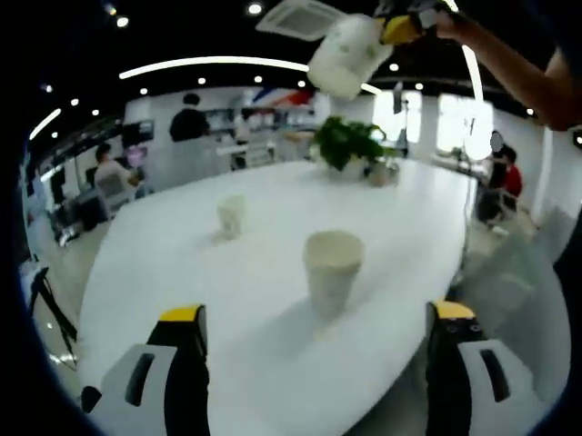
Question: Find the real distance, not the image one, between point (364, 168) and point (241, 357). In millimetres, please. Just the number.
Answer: 873

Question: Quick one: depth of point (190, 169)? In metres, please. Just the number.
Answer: 0.950

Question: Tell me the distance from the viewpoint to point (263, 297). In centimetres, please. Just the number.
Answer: 27.9

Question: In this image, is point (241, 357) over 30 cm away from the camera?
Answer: No

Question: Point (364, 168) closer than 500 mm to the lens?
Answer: No

